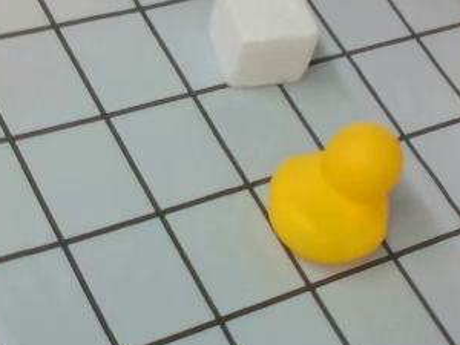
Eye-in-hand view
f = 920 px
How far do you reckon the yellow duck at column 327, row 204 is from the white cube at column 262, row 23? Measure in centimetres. 9.2
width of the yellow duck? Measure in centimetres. 4.5
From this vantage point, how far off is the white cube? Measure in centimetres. 39.4
